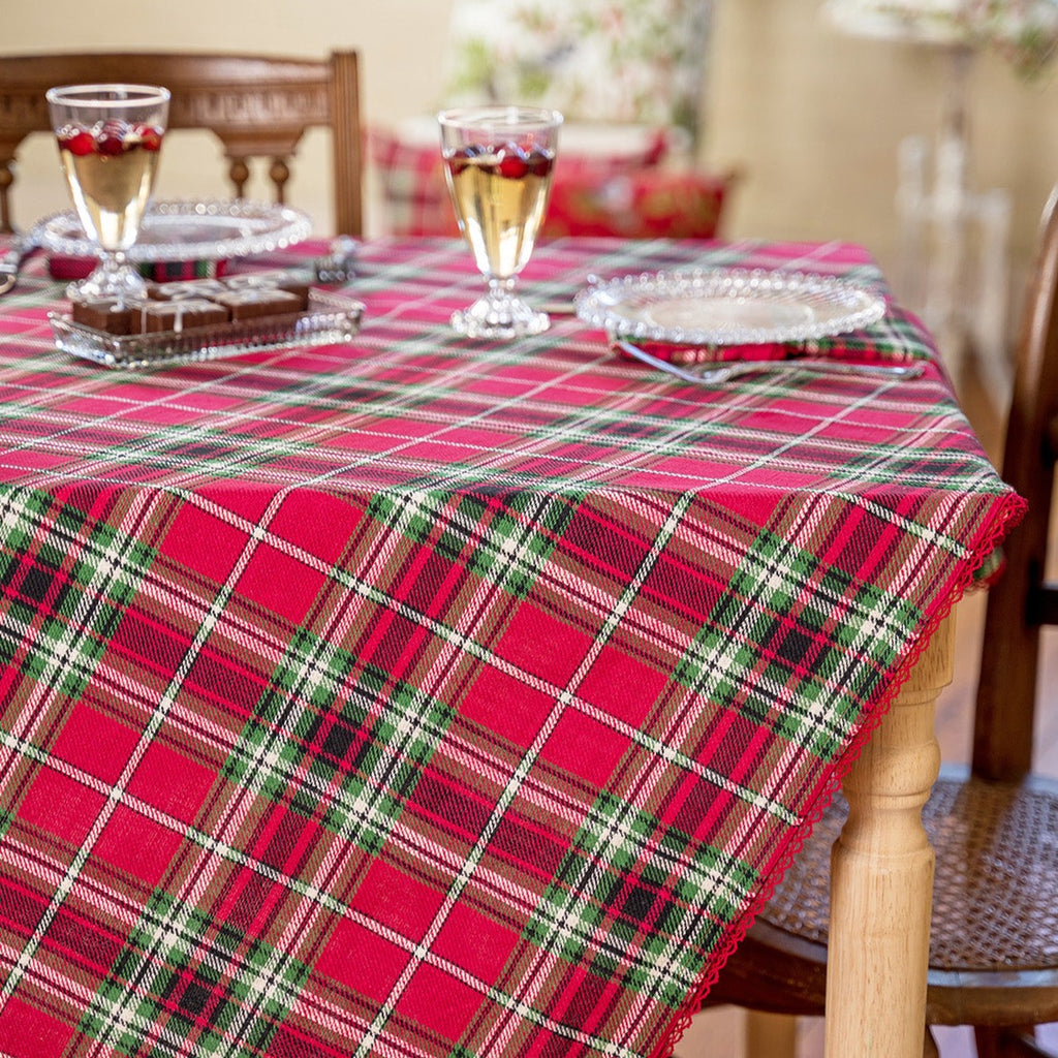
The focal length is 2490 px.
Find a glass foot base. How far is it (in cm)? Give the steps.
Location: (499, 318)
Edges: (452, 317), (549, 318)
Span in the image = √((549 − 452)² + (318 − 317)²) = 97 px
True span ≈ 6.6 cm
Depth = focal length × true span ÷ span in the image = 2490 × 6.6 ÷ 97 = 169.4 cm
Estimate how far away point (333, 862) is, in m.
1.384
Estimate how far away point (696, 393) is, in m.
1.543
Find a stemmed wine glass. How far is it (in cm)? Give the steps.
Location: (499, 206)
Edges: (499, 105), (499, 337)
Span in the image = 337 − 105 = 232 px
True span ≈ 15.3 cm
Depth = focal length × true span ÷ span in the image = 2490 × 15.3 ÷ 232 = 164.2 cm
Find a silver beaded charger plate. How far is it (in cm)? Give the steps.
Location: (728, 306)
Edges: (578, 306), (884, 306)
Span in the image = 884 − 578 = 306 px
True span ≈ 20.9 cm
Depth = focal length × true span ÷ span in the image = 2490 × 20.9 ÷ 306 = 170.1 cm
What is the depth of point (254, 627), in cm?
136.1
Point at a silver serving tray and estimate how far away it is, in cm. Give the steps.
Location: (214, 337)
Edges: (57, 347), (360, 321)
Span in the image = √((360 − 57)² + (347 − 321)²) = 304 px
True span ≈ 19.8 cm
Depth = focal length × true span ÷ span in the image = 2490 × 19.8 ÷ 304 = 162.2 cm
